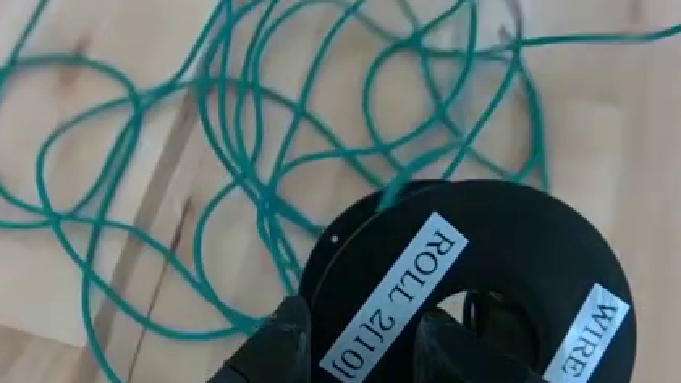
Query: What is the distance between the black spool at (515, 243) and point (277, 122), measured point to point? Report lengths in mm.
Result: 127 millimeters or so.
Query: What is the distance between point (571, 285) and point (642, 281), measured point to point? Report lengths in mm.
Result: 110 millimeters or so.
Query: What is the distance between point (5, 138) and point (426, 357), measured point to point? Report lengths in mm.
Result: 194 millimeters or so.
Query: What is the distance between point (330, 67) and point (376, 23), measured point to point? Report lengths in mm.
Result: 30 millimeters or so.
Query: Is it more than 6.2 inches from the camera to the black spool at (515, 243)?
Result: No.
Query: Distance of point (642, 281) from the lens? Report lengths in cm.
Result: Depth: 19.7 centimeters.
